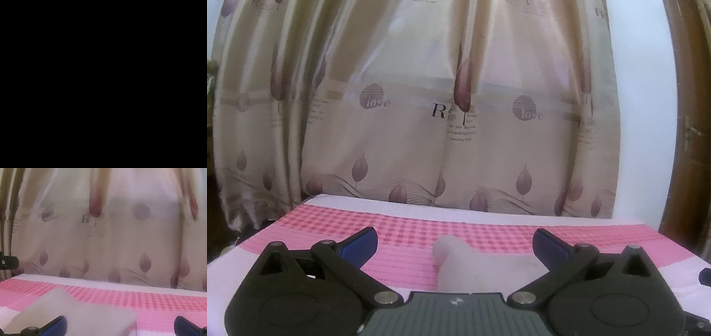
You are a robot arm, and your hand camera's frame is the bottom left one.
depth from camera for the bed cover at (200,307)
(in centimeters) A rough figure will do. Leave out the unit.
48
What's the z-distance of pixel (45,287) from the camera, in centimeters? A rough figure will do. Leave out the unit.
64
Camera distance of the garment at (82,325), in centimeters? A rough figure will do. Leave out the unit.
36
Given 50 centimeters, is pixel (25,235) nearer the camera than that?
No.
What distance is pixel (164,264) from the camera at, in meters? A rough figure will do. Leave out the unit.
0.70
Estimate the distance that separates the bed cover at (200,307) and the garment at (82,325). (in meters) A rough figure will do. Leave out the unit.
0.40
